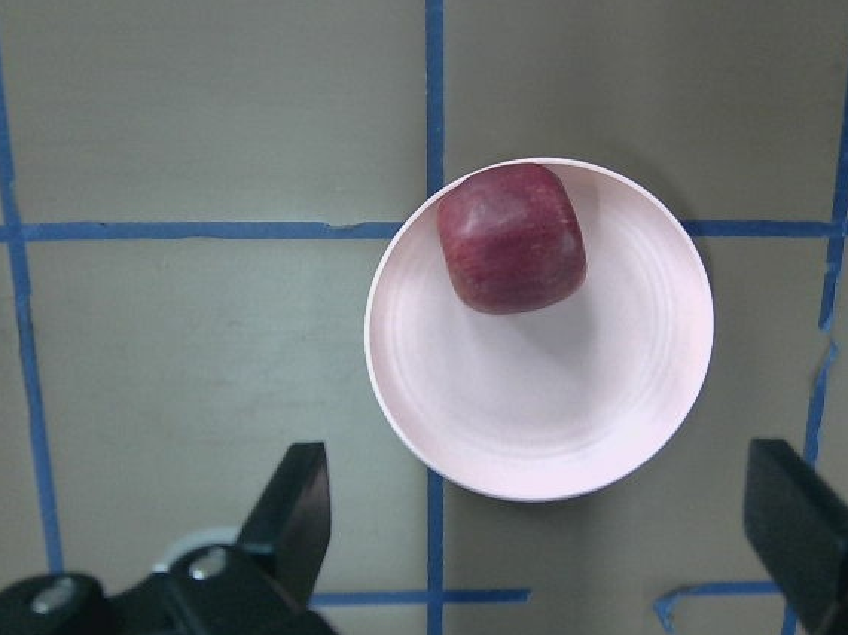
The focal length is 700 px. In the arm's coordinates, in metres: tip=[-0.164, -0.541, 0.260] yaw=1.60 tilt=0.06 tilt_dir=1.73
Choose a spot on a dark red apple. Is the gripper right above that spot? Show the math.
Dark red apple: pixel (508, 226)
Spot straight below the gripper: (494, 296)
Error right in the picture ≈ 0.006 m
Error up in the picture ≈ 0.035 m
Picture right, in the arm's axes = (cos(yaw), sin(yaw)) = (cos(1.60), sin(1.60)) = (-0.029, 1.000)
Picture up, in the arm's axes = (-sin(yaw), cos(yaw)) = (-1.000, -0.029)
Move = error right × picture right + error up × picture up = 0.006 × (-0.029, 1.000) + 0.035 × (-1.000, -0.029) = (-0.035, 0.005) m
New position = tip + move = (-0.164, -0.541) + (-0.035, 0.005) = (-0.199, -0.536) m
Distance to move = √((-0.035)² + 0.005²) = 0.035 m
Lined up (within 0.02 m)? 0.035 ≥ 0.02, so no
